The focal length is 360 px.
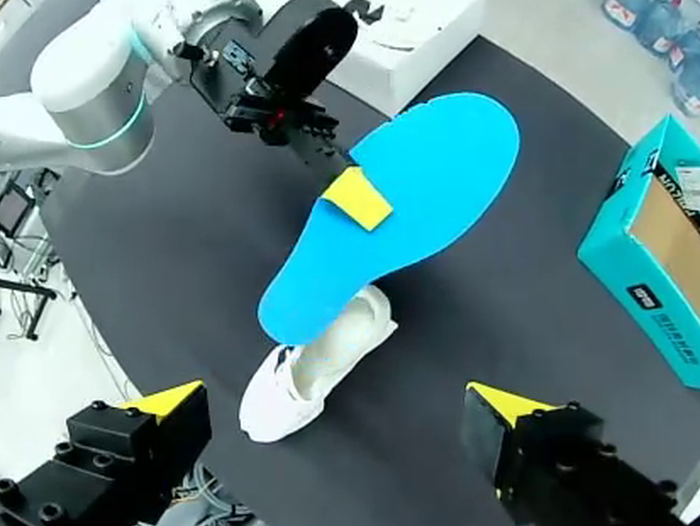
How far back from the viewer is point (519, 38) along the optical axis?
1468 mm

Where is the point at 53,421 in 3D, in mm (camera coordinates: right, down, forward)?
(-1675, 914, 1343)

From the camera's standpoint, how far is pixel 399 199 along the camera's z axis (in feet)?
0.73

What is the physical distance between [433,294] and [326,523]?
41.9 centimetres

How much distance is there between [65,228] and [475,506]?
1014 mm

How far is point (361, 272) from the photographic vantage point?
9.74 inches

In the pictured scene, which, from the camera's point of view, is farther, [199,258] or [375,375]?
[199,258]

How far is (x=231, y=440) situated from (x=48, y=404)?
5.981ft

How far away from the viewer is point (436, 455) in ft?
1.58

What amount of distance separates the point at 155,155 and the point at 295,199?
34.0 cm

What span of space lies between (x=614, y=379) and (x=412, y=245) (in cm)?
52.3

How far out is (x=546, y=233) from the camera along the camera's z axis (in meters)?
0.53

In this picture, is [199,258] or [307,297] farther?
[199,258]

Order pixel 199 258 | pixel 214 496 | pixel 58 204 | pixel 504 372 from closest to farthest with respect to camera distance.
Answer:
pixel 504 372 < pixel 199 258 < pixel 58 204 < pixel 214 496

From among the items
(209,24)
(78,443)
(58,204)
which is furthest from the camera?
(58,204)

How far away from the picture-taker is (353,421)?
0.51 m

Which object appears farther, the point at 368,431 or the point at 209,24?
the point at 368,431

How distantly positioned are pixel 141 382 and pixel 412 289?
0.51 metres

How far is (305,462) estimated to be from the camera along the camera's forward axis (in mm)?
498

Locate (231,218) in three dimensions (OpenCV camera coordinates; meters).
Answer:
(-0.204, -0.077, 0.587)

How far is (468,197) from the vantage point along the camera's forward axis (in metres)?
0.21

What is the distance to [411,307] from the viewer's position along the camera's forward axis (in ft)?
1.73

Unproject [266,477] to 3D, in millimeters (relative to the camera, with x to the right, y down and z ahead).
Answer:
(-133, 354, 498)
